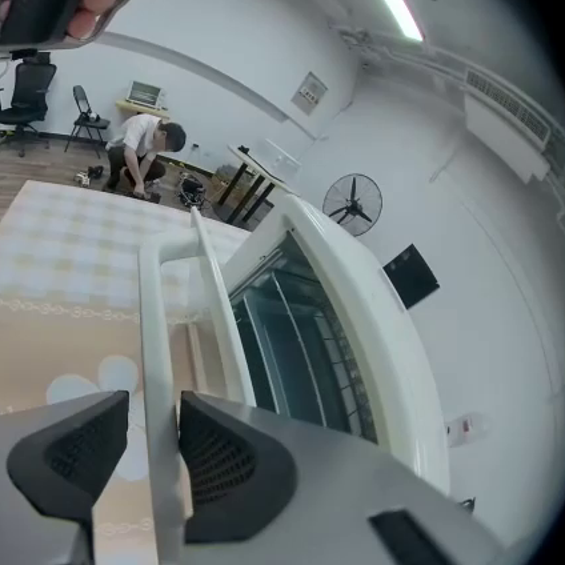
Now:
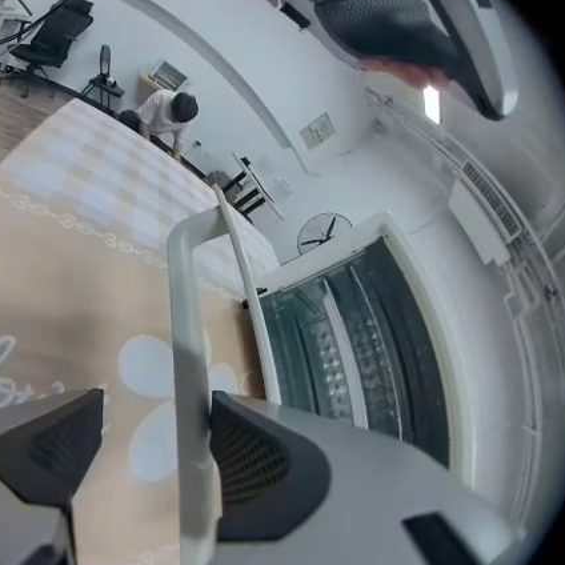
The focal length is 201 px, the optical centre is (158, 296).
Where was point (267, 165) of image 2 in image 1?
[265, 147]
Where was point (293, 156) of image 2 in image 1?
[294, 127]
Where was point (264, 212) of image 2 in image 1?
[283, 193]
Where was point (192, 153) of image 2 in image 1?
[193, 157]
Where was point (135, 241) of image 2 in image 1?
[67, 303]
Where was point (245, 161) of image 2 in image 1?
[244, 150]
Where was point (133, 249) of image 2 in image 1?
[66, 310]
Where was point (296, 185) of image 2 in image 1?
[307, 156]
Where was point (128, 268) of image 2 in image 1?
[60, 327]
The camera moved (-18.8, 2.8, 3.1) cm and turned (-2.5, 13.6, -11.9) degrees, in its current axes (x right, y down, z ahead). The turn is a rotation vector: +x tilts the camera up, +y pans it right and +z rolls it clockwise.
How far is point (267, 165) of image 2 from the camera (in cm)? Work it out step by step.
In image 1: (265, 147)
Lens distortion: too large to triangulate
Depth by eye ≈ 174.1 cm
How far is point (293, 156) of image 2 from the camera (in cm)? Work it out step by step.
In image 1: (294, 127)
Lens distortion: too large to triangulate
Depth by eye ≈ 247.5 cm
